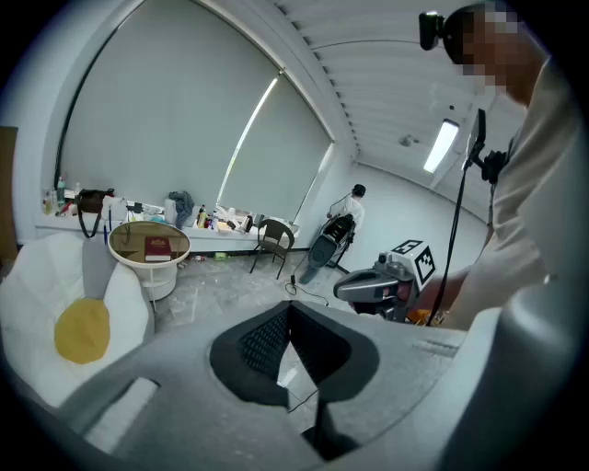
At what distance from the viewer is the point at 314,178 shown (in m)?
2.812

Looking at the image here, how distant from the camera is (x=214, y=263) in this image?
1.575 meters

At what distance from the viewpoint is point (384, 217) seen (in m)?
2.912

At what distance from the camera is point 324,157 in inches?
108.65

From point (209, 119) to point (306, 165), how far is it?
1780 millimetres

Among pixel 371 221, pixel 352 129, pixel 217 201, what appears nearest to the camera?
pixel 217 201

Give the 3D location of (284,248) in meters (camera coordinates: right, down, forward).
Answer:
(-0.129, 0.206, 1.999)

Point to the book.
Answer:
[158,246]

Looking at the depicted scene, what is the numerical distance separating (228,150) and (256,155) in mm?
399

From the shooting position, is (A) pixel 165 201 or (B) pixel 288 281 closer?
(A) pixel 165 201

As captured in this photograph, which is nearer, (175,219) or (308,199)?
(175,219)

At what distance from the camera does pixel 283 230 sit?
2.091m

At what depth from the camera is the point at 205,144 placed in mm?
1161

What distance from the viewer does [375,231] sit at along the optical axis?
9.837ft

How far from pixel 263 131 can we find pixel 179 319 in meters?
2.195

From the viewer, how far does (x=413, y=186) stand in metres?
2.559

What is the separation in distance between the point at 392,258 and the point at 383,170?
3.818 m

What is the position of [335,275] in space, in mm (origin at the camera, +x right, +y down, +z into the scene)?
(919, 904, 2924)
